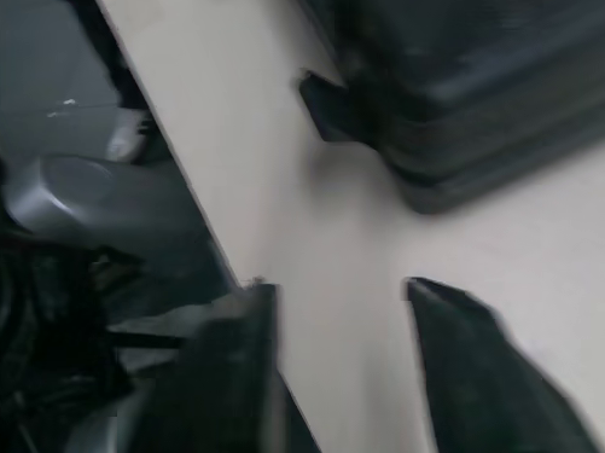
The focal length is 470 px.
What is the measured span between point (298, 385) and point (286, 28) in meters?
0.164

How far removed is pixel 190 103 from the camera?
0.226 m

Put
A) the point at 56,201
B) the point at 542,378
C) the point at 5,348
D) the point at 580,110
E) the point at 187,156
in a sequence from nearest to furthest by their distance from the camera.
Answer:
the point at 542,378 → the point at 580,110 → the point at 187,156 → the point at 5,348 → the point at 56,201

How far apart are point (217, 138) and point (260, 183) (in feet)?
0.111

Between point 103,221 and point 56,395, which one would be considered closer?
point 56,395

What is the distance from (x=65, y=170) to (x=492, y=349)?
0.425 meters

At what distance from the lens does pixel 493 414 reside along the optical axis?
0.198 feet

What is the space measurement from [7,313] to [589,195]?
316mm

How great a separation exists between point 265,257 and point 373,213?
44mm

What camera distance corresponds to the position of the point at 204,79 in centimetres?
23.1

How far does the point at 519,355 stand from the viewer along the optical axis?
68 mm

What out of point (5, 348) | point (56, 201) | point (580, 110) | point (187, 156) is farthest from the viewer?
point (56, 201)

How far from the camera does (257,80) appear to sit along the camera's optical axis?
8.64 inches

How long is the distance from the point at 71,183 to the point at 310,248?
0.312 m

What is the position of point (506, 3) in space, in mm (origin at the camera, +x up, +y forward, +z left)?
(56, 119, -51)

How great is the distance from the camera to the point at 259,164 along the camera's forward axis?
0.199 metres

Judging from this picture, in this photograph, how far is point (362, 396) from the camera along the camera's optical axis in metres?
0.147

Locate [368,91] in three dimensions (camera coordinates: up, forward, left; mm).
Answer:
(38, 135, -19)

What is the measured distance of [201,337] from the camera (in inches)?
2.82

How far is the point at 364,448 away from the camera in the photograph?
0.140 m

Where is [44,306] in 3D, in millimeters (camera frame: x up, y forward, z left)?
(-53, 312, 170)

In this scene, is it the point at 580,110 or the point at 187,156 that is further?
the point at 187,156

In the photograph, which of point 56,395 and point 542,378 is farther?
point 56,395
